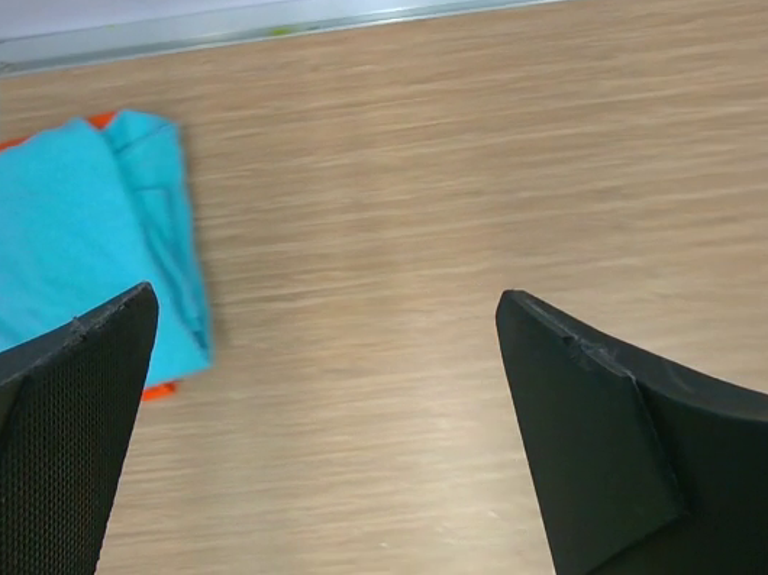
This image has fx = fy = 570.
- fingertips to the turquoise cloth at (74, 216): 33.9 cm
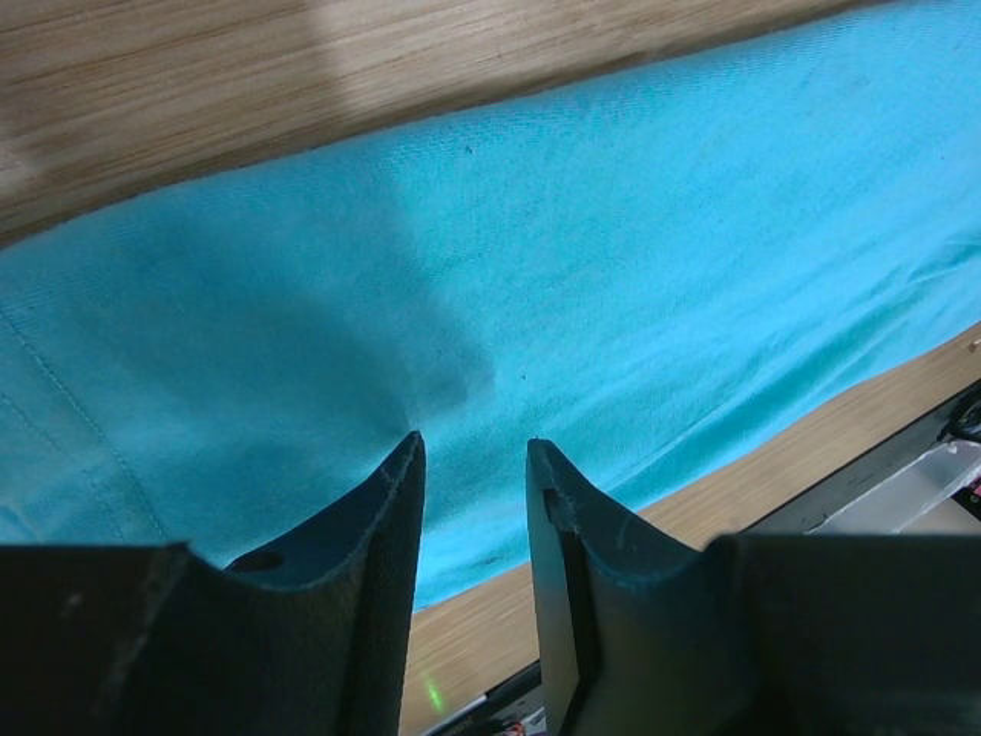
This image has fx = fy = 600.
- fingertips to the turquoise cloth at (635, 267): 6.1 cm
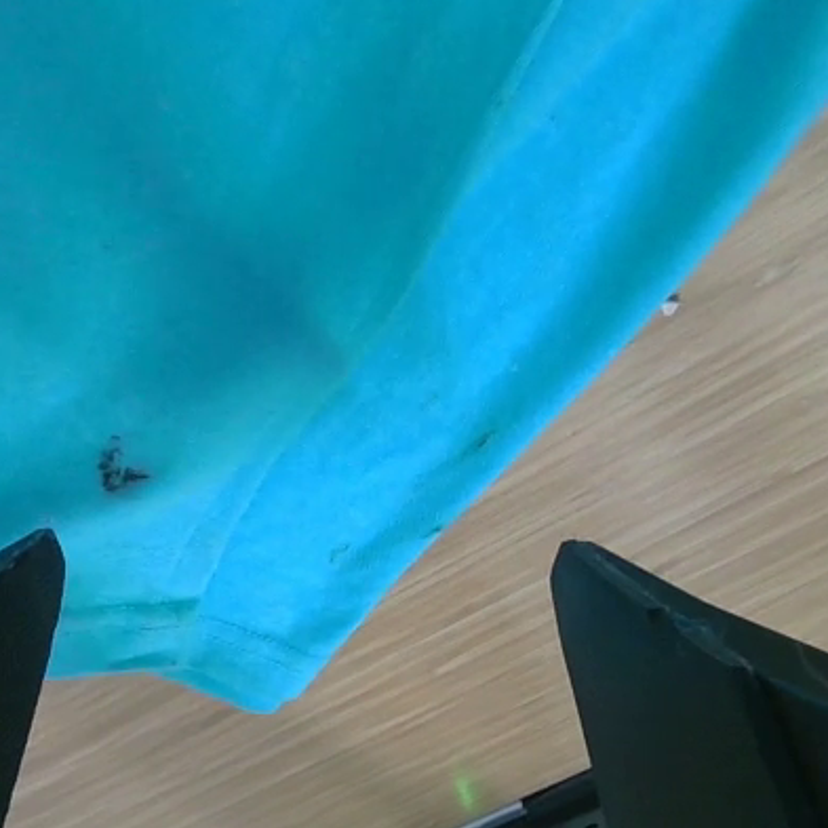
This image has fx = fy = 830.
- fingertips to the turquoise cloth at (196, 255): 6.3 cm
